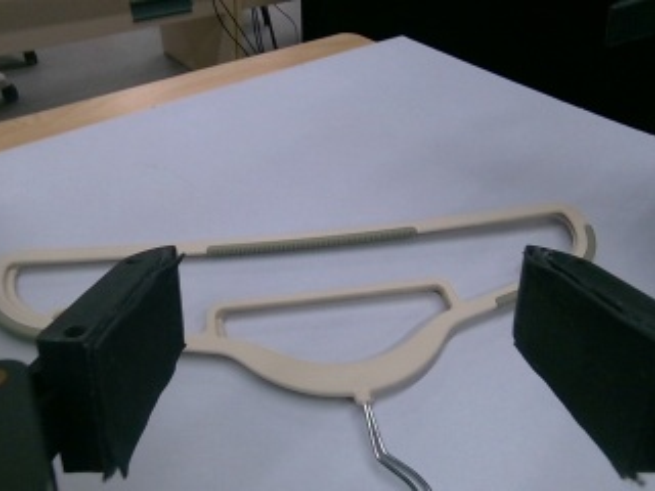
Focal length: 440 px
Prompt: Need depth of the spot at (619, 438) from the camera. Measure in centimeters.
Response: 7.3 cm

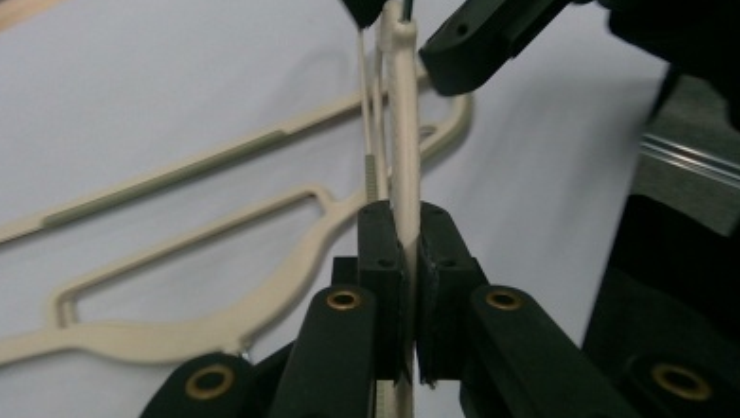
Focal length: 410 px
Prompt: Need depth of the spot at (595, 127) from the camera. Measure in centimeters.
Response: 28.9 cm

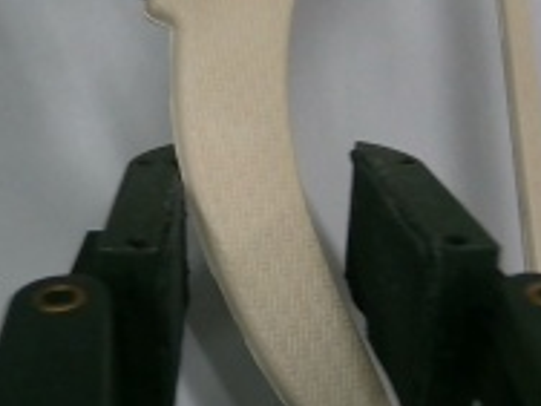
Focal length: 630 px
Prompt: Need depth of the spot at (208, 110) from the camera. Measure in centimeters.
Response: 8.4 cm

